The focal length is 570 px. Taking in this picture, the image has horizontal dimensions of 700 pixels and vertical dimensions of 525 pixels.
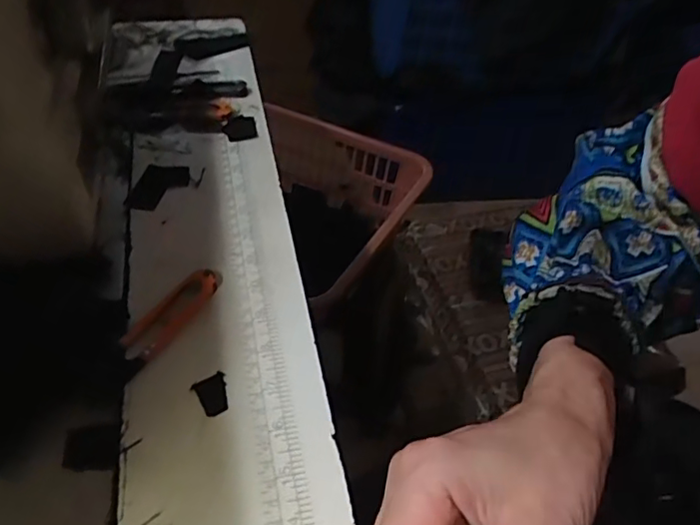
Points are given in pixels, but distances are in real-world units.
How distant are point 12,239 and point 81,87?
10.7 centimetres

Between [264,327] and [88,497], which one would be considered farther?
[264,327]

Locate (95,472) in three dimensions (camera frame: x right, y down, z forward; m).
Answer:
(-0.126, 0.104, 0.282)

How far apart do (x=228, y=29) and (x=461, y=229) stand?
0.39 meters

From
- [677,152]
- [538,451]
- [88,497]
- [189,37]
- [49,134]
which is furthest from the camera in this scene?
[189,37]

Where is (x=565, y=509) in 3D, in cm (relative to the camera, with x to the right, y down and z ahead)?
(7.5, 8.6, 19.9)

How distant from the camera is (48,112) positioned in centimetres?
34.0

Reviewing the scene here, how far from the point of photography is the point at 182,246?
0.39 meters

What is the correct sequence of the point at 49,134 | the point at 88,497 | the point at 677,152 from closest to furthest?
the point at 88,497 < the point at 677,152 < the point at 49,134

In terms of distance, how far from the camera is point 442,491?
19.8cm

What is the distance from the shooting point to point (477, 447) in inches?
8.24

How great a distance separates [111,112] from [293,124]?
54.9cm

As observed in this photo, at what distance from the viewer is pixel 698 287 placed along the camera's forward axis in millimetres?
329

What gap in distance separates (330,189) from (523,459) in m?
0.83

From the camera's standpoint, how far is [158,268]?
37.1 cm

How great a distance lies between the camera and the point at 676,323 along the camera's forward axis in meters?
0.33

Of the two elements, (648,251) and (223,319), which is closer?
(648,251)

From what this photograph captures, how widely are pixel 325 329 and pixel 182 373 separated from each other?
2.228 ft

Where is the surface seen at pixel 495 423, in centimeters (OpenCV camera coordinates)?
(5.7, 6.3, 22.5)

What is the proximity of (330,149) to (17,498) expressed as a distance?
768mm

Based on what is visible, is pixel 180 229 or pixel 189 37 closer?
pixel 180 229

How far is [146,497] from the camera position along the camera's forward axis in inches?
10.78

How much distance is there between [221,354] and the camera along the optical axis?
33.1 centimetres
